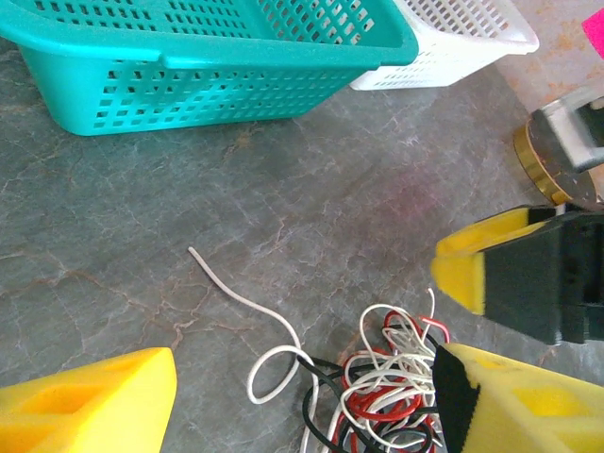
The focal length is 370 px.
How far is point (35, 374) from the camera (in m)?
0.168
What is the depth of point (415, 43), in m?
0.265
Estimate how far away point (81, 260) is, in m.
0.198
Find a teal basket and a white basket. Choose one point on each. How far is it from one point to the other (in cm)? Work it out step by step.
Teal basket: pixel (305, 58), depth ~ 19.4 cm
White basket: pixel (478, 41), depth ~ 33.0 cm
Gap in the image plane ~ 17.7 cm
Depth gap = 33.0 - 19.4 = 13.6 cm
Distance = sqrt(gap in the image plane**2 + depth gap**2) = sqrt(17.7**2 + 13.6**2) = 22.3 cm
